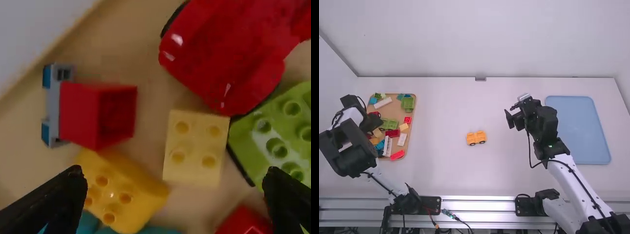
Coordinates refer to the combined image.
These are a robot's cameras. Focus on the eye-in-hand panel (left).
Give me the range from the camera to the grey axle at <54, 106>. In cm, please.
13 cm
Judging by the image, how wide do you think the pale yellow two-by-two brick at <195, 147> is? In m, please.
0.03 m
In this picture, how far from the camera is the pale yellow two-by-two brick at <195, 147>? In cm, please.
13 cm
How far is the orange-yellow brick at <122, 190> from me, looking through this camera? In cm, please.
13 cm
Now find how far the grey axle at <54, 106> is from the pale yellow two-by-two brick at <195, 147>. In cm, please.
8 cm
